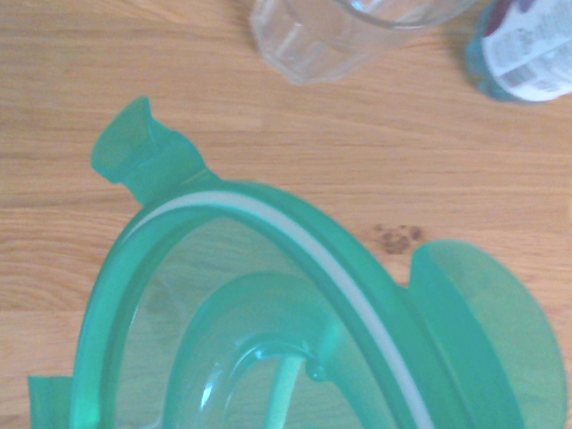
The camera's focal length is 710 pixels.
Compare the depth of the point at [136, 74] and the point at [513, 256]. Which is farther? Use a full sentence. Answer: Comparing how far the point at [136, 74] and the point at [513, 256] are from the camera, the farther is the point at [513, 256].
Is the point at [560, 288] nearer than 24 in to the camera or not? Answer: Yes
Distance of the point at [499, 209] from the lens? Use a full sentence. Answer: The point at [499, 209] appears at a camera distance of 17.7 in.
